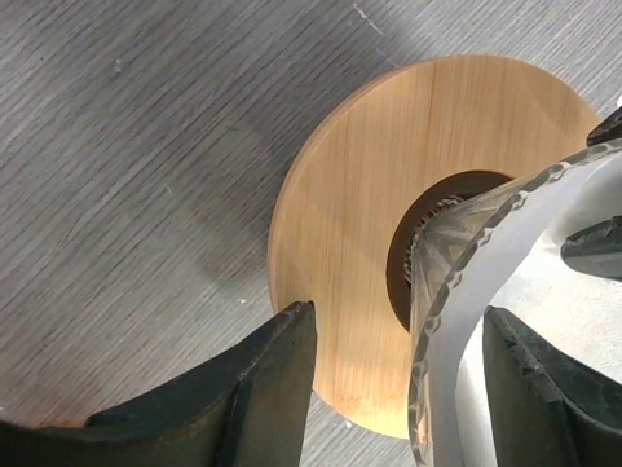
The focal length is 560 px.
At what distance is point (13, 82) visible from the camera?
211mm

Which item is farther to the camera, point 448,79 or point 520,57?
point 520,57

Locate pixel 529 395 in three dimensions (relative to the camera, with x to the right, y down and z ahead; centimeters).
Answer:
(3.5, 2.6, 8.6)

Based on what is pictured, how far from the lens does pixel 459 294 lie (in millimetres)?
101

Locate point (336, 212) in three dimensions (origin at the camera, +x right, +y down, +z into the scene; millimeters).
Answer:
(7, -5, 149)

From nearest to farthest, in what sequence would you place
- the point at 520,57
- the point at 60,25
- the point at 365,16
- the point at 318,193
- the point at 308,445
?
the point at 318,193 → the point at 60,25 → the point at 365,16 → the point at 520,57 → the point at 308,445

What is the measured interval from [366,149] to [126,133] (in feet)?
0.37

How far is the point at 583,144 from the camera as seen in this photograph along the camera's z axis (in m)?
0.16

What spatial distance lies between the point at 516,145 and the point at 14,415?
21.6cm

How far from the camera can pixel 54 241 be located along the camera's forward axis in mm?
227

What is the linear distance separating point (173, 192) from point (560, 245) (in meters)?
0.15

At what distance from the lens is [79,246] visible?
0.752ft

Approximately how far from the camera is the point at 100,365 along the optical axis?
9.53 inches

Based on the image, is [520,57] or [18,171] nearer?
[18,171]

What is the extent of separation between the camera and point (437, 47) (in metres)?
0.24

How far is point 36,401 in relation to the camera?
0.786 ft

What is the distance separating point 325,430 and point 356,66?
0.567ft

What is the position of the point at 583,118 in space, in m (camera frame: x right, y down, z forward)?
(0.083, -0.035, 0.160)

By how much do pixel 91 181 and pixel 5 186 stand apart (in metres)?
0.03

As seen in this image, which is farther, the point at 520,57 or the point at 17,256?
the point at 520,57

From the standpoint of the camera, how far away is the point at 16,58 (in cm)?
21.0

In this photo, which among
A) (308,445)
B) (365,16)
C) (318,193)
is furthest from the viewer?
(308,445)
